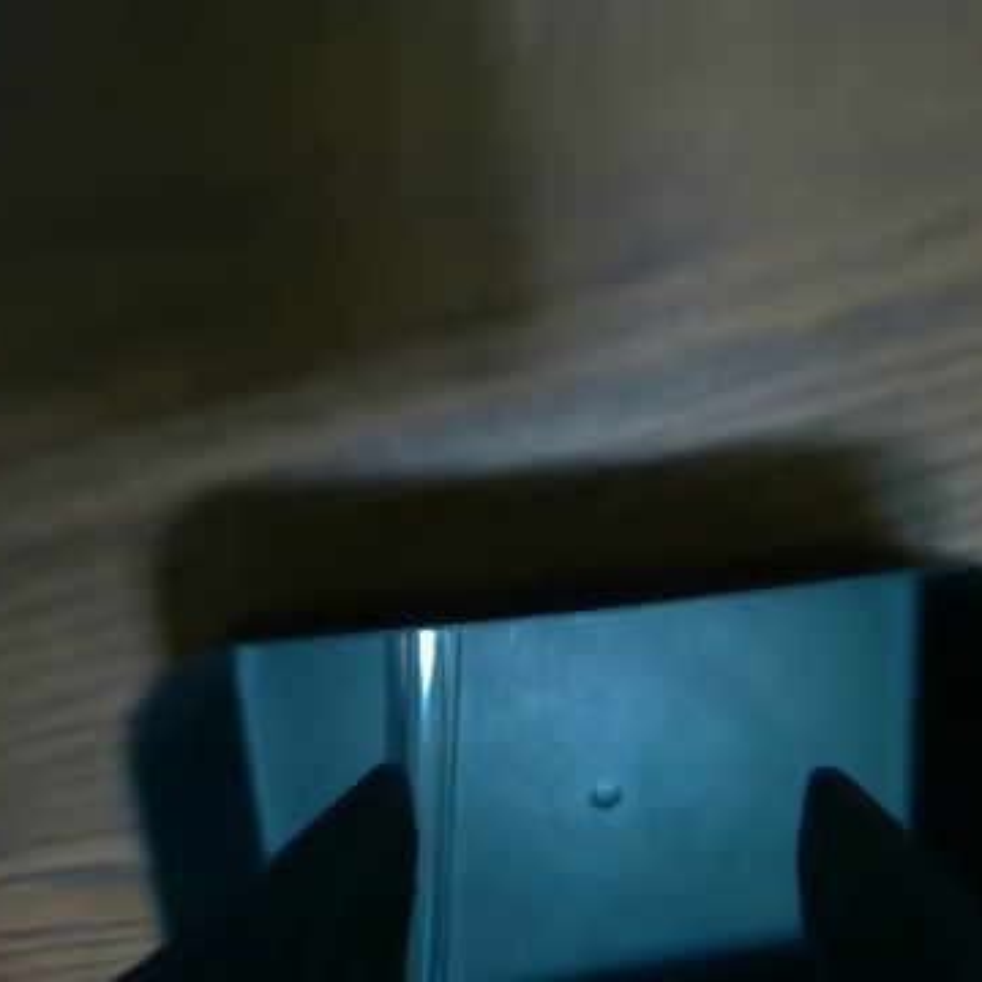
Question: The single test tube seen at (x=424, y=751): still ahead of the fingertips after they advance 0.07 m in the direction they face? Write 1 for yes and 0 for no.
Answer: 1

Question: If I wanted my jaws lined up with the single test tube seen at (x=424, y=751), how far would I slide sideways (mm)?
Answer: left 48 mm

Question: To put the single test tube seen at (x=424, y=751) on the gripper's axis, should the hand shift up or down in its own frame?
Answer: down

